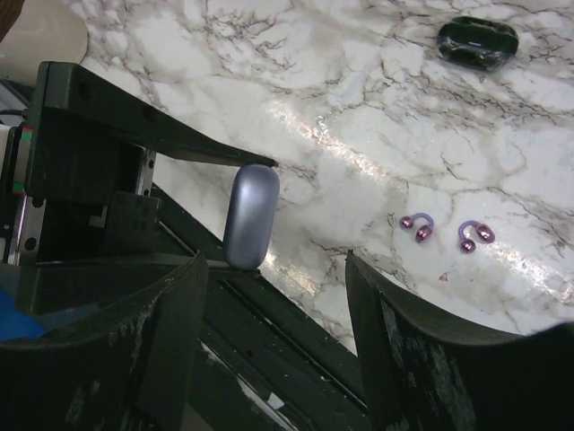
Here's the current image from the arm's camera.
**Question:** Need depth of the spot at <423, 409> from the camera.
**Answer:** 2.6 inches

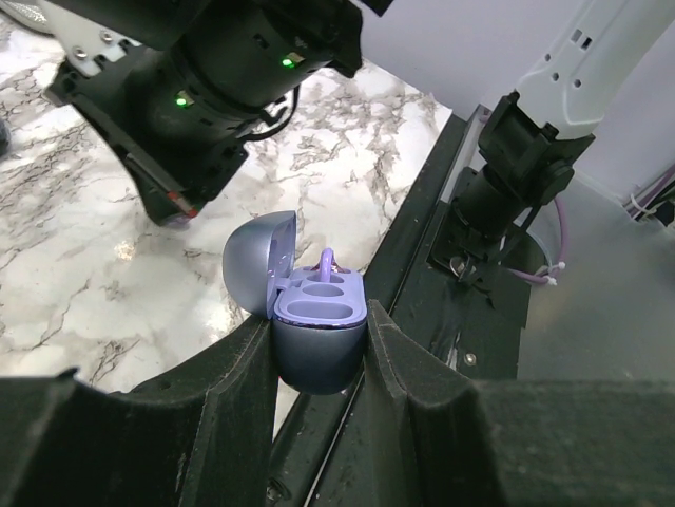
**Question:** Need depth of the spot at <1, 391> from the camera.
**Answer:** 1.3 inches

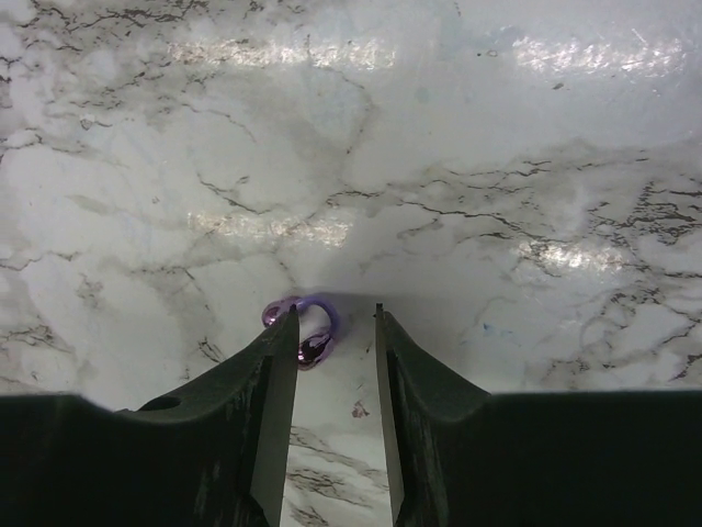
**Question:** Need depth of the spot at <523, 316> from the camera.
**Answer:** 5.8 inches

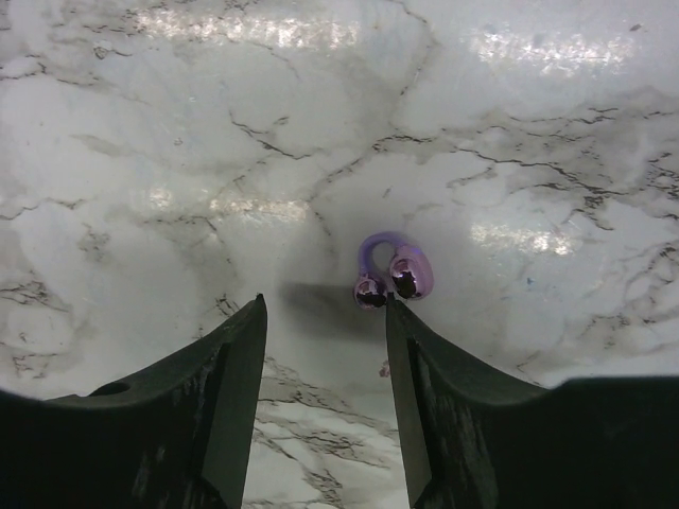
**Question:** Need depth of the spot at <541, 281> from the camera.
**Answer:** 5.7 inches

